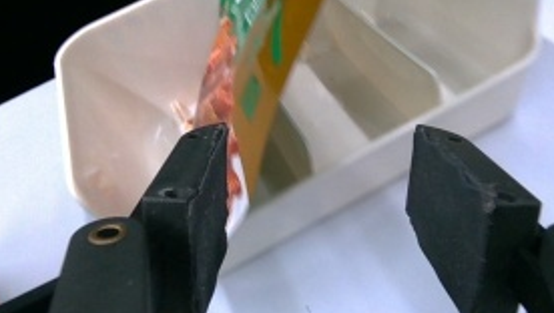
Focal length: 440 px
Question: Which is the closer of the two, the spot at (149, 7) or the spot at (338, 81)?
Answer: Pretty sure it's the spot at (149, 7).

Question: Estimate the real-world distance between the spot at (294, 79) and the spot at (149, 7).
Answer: Approximately 11.1 cm.

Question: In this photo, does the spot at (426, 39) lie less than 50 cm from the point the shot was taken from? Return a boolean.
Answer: true

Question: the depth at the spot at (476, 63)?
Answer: It's roughly 27.0 cm from the lens.

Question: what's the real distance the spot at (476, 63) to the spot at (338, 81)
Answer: It comes to 8.8 cm.

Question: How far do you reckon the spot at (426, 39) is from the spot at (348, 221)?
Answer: About 15.0 cm, straight-line.

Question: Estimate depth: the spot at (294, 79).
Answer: Estimated at 31.2 cm.

